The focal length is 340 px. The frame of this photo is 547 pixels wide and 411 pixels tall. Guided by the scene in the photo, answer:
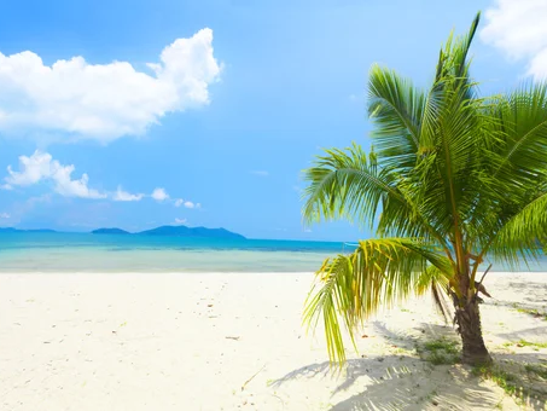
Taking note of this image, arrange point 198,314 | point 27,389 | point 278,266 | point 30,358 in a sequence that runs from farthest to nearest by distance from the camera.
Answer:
point 278,266
point 198,314
point 30,358
point 27,389

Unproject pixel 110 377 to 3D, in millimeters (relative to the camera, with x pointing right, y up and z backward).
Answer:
(-2230, -2350, -4466)

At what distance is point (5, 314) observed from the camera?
7297 mm

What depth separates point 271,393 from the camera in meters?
4.19

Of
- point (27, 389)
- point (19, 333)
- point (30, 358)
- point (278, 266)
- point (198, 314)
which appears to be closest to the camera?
point (27, 389)

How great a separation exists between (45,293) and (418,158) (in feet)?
34.5

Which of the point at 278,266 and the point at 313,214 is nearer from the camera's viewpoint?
the point at 313,214

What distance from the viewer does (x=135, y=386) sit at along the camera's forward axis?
425 cm

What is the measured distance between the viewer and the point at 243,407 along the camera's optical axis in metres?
3.85

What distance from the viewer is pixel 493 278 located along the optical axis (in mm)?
16452

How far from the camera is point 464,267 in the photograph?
4754 millimetres

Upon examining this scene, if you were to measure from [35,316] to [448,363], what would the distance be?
816cm

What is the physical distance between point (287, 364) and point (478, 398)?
2297mm

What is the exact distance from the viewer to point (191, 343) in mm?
5893

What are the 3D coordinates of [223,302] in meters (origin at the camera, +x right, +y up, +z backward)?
(-1.38, -2.65, -9.25)

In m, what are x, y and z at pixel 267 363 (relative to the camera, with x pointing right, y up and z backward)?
(-0.11, -2.34, -5.11)

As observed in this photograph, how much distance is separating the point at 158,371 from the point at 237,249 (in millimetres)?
43448

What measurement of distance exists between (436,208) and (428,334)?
3165 millimetres

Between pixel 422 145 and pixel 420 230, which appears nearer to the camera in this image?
pixel 422 145

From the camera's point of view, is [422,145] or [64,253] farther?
[64,253]

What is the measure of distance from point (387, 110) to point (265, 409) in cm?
422

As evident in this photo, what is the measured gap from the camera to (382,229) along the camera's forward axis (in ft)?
17.6

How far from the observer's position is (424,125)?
4.19 metres
